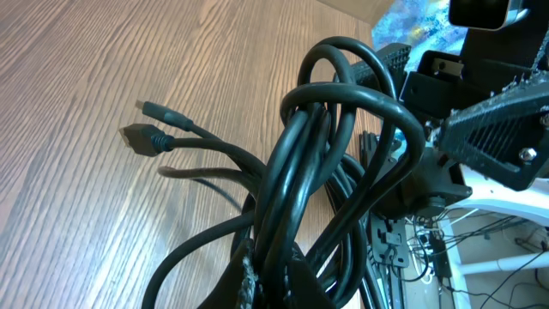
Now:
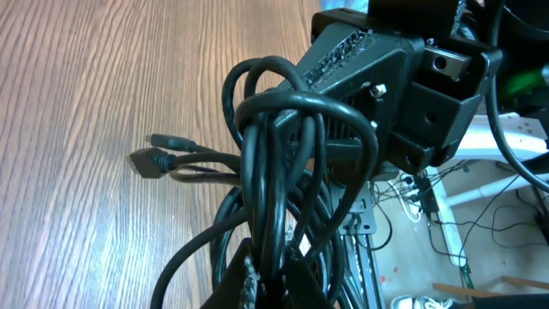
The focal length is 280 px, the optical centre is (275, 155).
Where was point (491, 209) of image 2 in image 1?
[508, 284]
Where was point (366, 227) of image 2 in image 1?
[400, 260]
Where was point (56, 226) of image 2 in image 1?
[135, 199]
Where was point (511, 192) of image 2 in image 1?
[530, 271]
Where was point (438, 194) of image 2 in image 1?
[452, 259]
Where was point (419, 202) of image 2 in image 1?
[431, 264]
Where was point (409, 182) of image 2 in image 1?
[424, 241]
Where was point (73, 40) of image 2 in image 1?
[172, 51]
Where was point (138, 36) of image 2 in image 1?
[222, 56]
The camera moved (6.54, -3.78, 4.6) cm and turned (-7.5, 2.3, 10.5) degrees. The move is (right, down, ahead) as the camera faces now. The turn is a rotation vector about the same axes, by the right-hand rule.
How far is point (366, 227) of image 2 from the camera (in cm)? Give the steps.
Same point in image 1: (400, 260)
Lens distortion: small
Corrected for the turn = (400, 260) rotated by (7.5, -2.3, -10.5) degrees = (396, 197)
Shift in x = 396 - 366 = 30 px
Pixels from centre = 396 - 275 = 121 px
Depth = (focal length * move right - pixels from centre * move ahead) / shift = (280 * 6.54 - 121 * 4.6) / 30 = (1831.2 - 556.6) / 30 = 1274.6 / 30 = 42.5 cm
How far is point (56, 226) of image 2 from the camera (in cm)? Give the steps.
Same point in image 1: (135, 199)
Lens distortion: small
Corrected for the turn = (135, 199) rotated by (7.5, -2.3, -10.5) degrees = (131, 188)
Shift in x = 131 - 56 = 75 px
Pixels from centre = 131 - 275 = -144 px
Depth = (focal length * move right - pixels from centre * move ahead) / shift = (280 * 6.54 - (-144) * 4.6) / 75 = (1831.2 - (-662.4)) / 75 = 2493.6 / 75 = 33.2 cm
